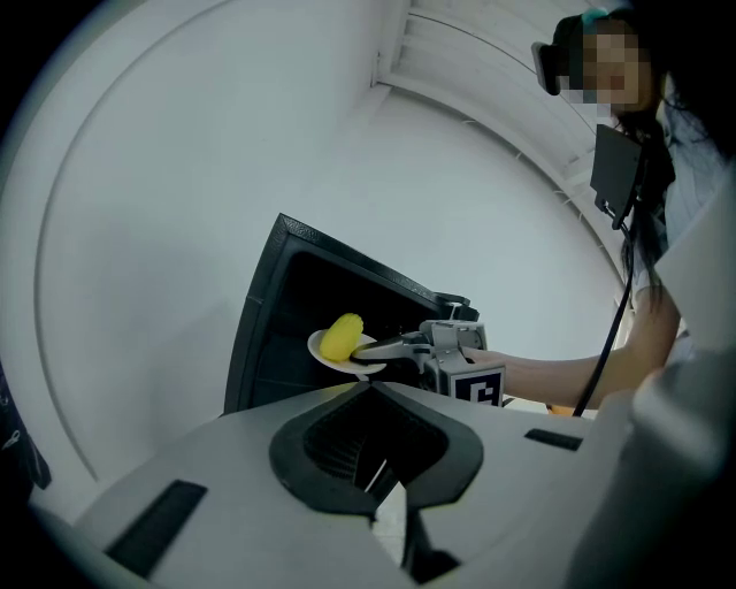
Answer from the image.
### What is the direct line distance between the point at x=260, y=285 and the point at x=447, y=285, in cm? Answer in JSON.
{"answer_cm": 105.3}

### Can you tell me whether the point at x=254, y=244 or the point at x=447, y=285 is closer to the camera? Answer in JSON.
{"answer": "point at x=254, y=244"}

### Quick one: the point at x=389, y=171 or the point at x=260, y=285, which is farther out from the camera? Answer in JSON.
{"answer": "point at x=389, y=171"}

### Which one is deeper in the image, the point at x=277, y=390 or the point at x=360, y=189? Answer in JSON.
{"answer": "point at x=360, y=189"}

### From the camera's point of view, is the point at x=461, y=206 more than 40 cm away? Answer in JSON.
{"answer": true}

